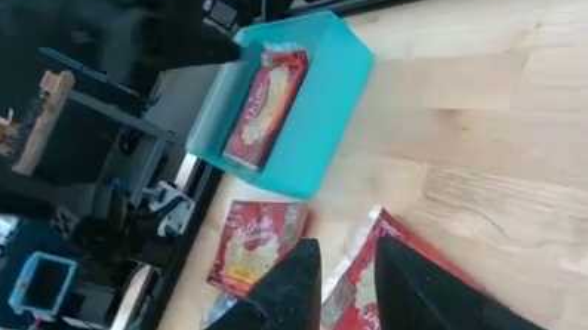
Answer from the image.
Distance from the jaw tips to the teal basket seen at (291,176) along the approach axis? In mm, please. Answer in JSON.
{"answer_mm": 337}
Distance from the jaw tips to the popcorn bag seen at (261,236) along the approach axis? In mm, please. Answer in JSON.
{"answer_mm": 361}
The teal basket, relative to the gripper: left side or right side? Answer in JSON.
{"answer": "left"}
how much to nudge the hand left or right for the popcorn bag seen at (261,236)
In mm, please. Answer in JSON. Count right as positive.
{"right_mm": -50}
